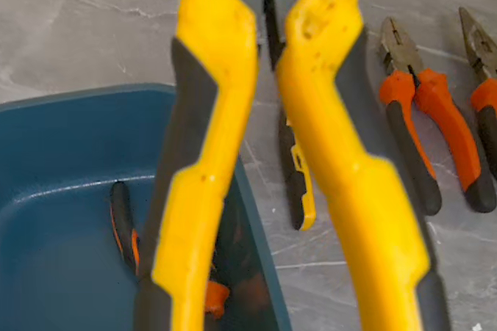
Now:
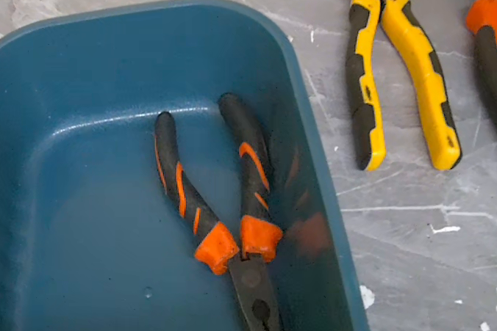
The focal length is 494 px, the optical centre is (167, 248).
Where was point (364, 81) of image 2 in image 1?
[295, 151]
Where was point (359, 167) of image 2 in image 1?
[295, 227]
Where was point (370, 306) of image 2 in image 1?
out of view
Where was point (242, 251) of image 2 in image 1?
hidden
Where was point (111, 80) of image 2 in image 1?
[67, 153]
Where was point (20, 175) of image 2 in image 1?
out of view
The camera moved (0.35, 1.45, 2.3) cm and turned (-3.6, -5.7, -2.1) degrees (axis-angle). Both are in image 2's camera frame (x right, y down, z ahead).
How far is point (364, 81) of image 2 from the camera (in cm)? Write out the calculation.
In image 1: (295, 151)
Lens distortion: small, but non-square pixels can throw off triangulation
Depth ≈ 27.9 cm
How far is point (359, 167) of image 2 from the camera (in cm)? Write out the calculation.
In image 1: (295, 227)
Lens distortion: small, but non-square pixels can throw off triangulation
Depth ≈ 27.1 cm
